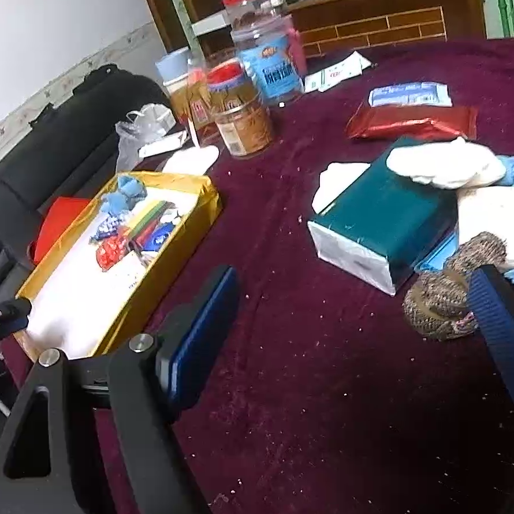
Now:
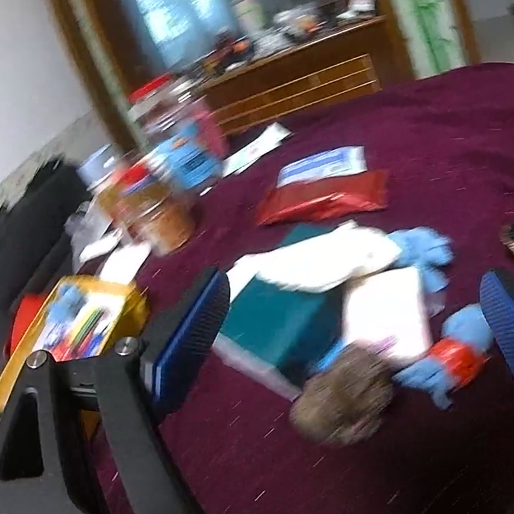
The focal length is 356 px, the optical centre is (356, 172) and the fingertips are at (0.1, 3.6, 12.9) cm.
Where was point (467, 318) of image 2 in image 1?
out of view
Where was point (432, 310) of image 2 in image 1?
out of view
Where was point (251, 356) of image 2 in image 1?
[360, 248]
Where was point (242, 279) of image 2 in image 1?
[344, 178]
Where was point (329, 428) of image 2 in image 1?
[438, 320]
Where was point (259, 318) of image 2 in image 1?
[377, 210]
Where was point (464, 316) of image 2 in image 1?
out of view
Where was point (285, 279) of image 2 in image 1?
[414, 173]
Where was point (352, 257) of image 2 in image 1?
[471, 165]
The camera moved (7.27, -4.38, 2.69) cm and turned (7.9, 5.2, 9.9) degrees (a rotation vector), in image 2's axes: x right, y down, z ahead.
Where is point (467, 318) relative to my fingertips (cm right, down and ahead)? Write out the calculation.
In image 1: out of view, so can't triangulate
Depth by eye ~ 22.8 cm
Right of the camera ~ 7.9 cm
Down from the camera ~ 10.3 cm
Offset = (right, down, depth) - fingertips = (7.9, 10.3, 22.8) - (0.1, 3.6, 12.9) = (7.8, 6.7, 9.9) cm
Between the fingers? no
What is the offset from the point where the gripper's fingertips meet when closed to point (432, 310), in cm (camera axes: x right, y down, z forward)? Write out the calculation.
In image 1: out of view, so can't triangulate
Depth by eye ~ 26.4 cm
Right of the camera ~ 6.0 cm
Down from the camera ~ 11.1 cm
Offset = (right, down, depth) - fingertips = (6.0, 11.1, 26.4) - (0.1, 3.6, 12.9) = (5.9, 7.5, 13.5) cm
Between the fingers? no
